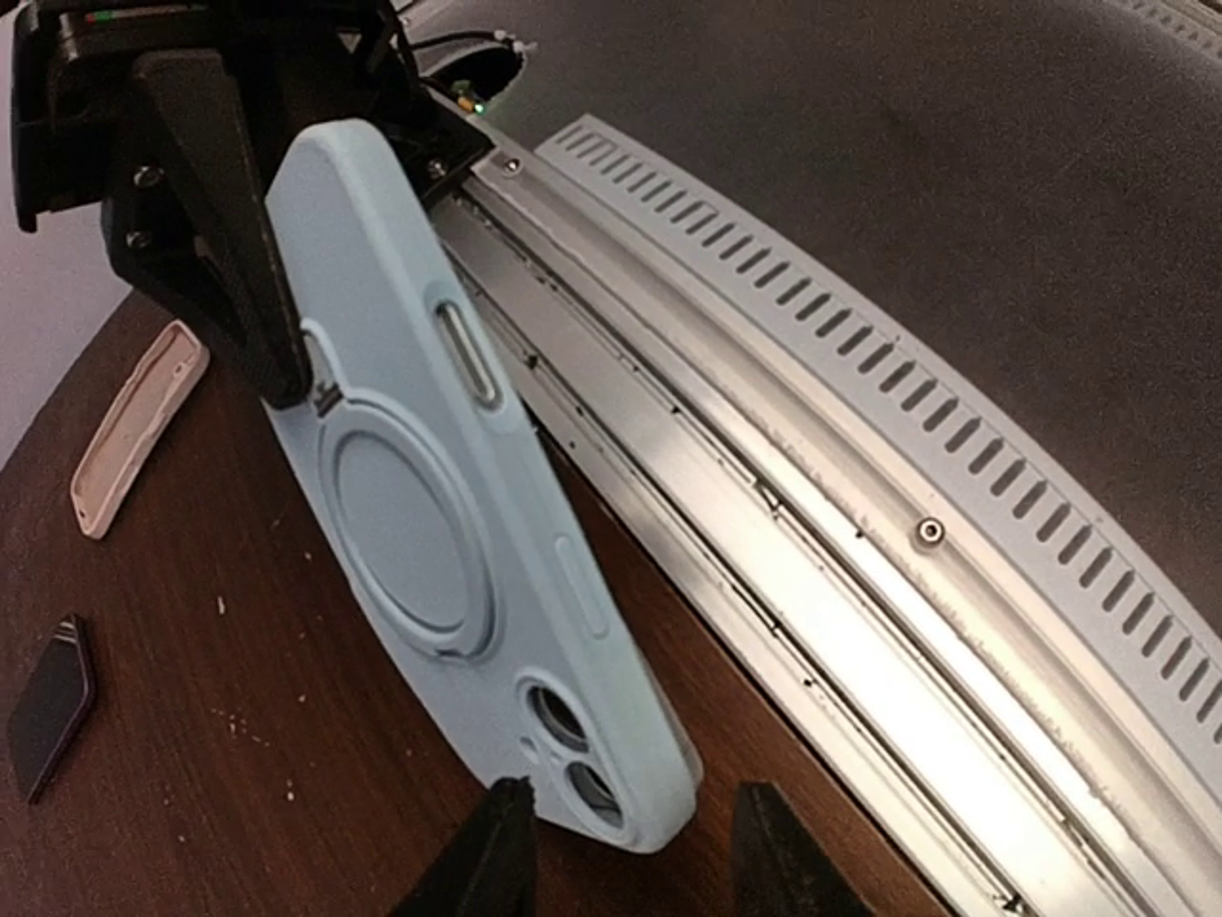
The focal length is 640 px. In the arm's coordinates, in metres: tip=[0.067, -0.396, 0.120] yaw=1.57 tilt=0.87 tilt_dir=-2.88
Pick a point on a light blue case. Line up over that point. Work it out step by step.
Light blue case: at (422, 469)
Going straight down, the gripper lands at: (662, 802)
Error right in the image ~ -0.031 m
Error up in the image ~ 0.054 m
Image right, in the arm's axes = (cos(yaw), sin(yaw)) = (cos(1.57), sin(1.57)) = (0.001, 1.000)
Image up, in the arm's axes = (-sin(yaw), cos(yaw)) = (-1.000, 0.001)
Move = error right * image right + error up * image up = -0.031 * (0.001, 1.000) + 0.054 * (-1.000, 0.001) = (-0.054, -0.031) m
Goal = tip + move = (0.067, -0.396) + (-0.054, -0.031) = (0.013, -0.427) m
Distance to move = sqrt((-0.054)**2 + (-0.031)**2) = 0.062 m
Lined up before the move (within 0.02 m)? 0.062 >= 0.02, so no
